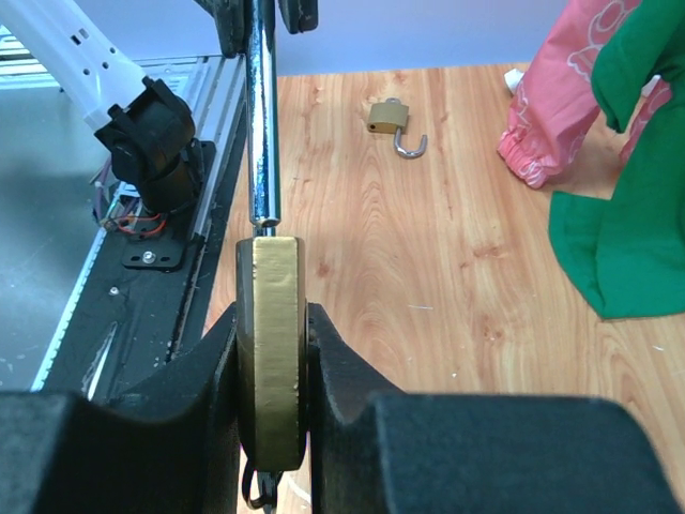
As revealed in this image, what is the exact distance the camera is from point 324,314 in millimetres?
131

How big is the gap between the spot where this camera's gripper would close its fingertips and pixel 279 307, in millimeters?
51

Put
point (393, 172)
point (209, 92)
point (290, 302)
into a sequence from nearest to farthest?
point (290, 302), point (393, 172), point (209, 92)

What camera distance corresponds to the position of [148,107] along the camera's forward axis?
436mm

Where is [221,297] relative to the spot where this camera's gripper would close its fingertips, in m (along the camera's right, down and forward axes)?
(-0.106, 0.023, 0.320)

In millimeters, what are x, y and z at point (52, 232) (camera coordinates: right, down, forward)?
(-350, -29, 524)

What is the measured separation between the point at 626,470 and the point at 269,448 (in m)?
0.078

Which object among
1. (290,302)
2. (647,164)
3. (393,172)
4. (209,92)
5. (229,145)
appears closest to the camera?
(290,302)

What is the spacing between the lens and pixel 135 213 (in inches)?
20.90

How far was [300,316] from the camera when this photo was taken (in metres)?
0.100

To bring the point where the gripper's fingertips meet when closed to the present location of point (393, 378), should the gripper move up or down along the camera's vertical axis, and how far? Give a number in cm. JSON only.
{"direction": "down", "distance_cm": 8.8}

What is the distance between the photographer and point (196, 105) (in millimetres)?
652

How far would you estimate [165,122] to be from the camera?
1.450 feet

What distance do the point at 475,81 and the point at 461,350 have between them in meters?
0.395

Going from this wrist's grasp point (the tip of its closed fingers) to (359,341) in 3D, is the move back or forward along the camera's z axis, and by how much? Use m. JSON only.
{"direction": "forward", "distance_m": 0.286}

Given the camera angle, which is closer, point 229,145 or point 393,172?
point 393,172

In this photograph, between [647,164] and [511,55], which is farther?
[511,55]

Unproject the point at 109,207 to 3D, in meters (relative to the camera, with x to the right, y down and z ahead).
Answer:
(-0.288, -0.061, 0.543)

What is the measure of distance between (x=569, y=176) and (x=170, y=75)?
581 mm

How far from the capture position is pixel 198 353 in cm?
9.6

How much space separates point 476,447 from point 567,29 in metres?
0.477

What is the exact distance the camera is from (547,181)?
0.532 metres

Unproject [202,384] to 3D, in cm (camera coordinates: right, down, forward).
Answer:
(-2.5, 2.3, 8.0)

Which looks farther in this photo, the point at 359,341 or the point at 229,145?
the point at 229,145

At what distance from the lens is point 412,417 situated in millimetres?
34

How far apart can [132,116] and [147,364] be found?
0.241m

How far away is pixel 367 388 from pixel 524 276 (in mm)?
420
